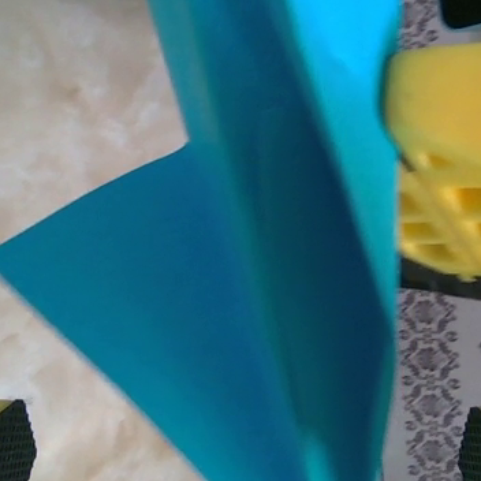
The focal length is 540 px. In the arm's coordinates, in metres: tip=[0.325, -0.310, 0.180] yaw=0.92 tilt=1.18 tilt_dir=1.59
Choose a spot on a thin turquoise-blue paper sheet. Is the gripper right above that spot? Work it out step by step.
Thin turquoise-blue paper sheet: at (265, 10)
Where the gripper would land: (247, 430)
Gap right in the image ≈ -0.024 m (measured parallel to the ground, though from here the point appears right of the landing spot)
Gap up in the image ≈ 0.062 m
Image right, in the arm's axes = (cos(yaw), sin(yaw)) = (cos(0.92), sin(0.92)) = (0.606, 0.796)
Image up, in the arm's axes = (-sin(yaw), cos(yaw)) = (-0.796, 0.606)
Move = gap right * image right + gap up * image up = -0.024 * (0.606, 0.796) + 0.062 * (-0.796, 0.606) = (-0.064, 0.018) m
Goal = tip + move = (0.325, -0.310) + (-0.064, 0.018) = (0.261, -0.292) m
Distance to move = sqrt((-0.064)^2 + 0.018^2) = 0.066 m
Lined up (within 0.02 m)? 0.066 >= 0.02, so no
